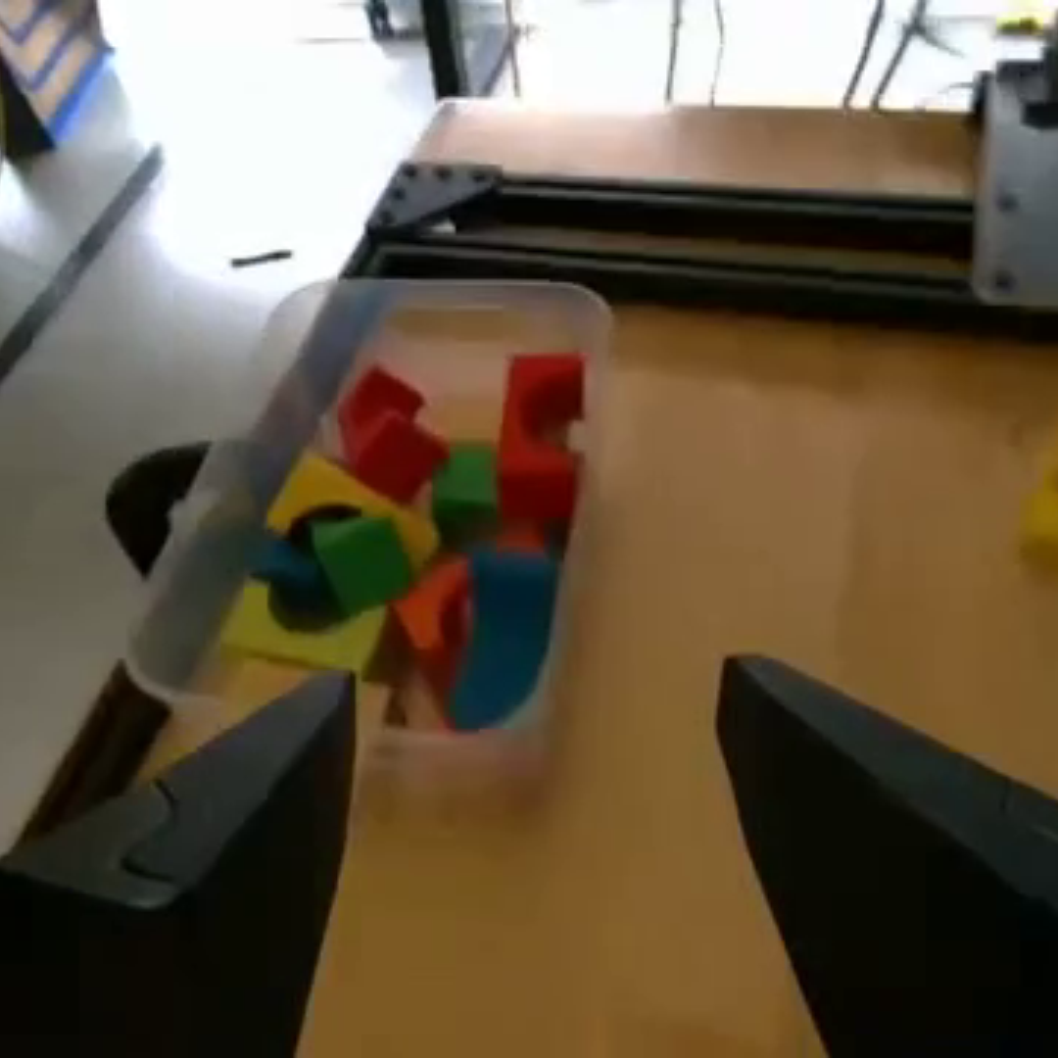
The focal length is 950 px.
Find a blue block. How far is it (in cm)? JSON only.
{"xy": [515, 577], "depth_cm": 31.5}
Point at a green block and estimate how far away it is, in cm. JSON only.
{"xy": [360, 548], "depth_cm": 34.3}
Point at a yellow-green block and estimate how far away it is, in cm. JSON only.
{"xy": [333, 648], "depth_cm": 34.4}
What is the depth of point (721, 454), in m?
0.409
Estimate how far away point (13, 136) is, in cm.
245.3
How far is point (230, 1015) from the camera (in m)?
0.063
